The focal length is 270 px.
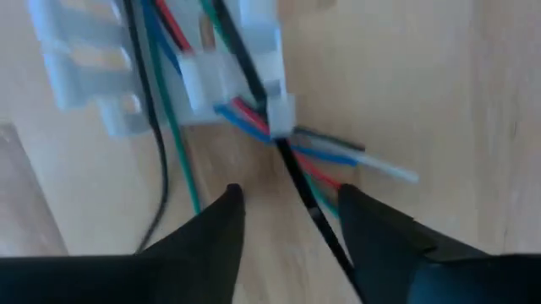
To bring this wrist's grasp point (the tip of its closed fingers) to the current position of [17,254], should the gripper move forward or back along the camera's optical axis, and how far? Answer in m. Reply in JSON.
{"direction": "forward", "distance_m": 0.020}

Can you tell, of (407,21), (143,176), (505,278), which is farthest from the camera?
(143,176)

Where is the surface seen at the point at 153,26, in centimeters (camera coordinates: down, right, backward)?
(-4.5, -4.1, -9.6)

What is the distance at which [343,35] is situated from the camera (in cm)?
9.6

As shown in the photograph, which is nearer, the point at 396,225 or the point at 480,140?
the point at 396,225

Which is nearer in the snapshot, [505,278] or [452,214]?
[505,278]

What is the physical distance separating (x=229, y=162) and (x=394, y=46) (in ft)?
0.244

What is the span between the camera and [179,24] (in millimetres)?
98

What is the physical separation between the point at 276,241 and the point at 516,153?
0.098 meters

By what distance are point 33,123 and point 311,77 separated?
11.5 cm

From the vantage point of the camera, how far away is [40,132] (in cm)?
11.3

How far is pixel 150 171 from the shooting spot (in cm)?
11.4

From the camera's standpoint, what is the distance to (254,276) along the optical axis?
0.403 feet

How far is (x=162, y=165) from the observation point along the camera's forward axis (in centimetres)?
11.1

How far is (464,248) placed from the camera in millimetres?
61

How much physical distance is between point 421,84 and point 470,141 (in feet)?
0.096

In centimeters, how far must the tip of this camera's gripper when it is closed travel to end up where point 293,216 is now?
1.0

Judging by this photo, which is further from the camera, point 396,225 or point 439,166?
point 439,166

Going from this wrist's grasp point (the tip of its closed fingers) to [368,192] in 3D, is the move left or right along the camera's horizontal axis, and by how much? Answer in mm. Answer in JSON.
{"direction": "right", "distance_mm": 29}

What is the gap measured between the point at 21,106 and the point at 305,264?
136 millimetres

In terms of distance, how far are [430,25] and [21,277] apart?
12.1 centimetres

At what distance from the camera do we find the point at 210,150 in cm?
11.0

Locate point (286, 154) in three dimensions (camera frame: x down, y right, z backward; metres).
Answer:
(0.001, 0.007, -0.105)

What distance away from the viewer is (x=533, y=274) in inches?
1.44

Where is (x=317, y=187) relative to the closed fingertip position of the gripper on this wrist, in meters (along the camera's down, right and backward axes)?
(-0.005, 0.009, 0.000)

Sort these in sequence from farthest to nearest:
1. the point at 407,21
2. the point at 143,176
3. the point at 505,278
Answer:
the point at 143,176, the point at 407,21, the point at 505,278

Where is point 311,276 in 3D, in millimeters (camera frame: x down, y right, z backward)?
(55, 19, -121)
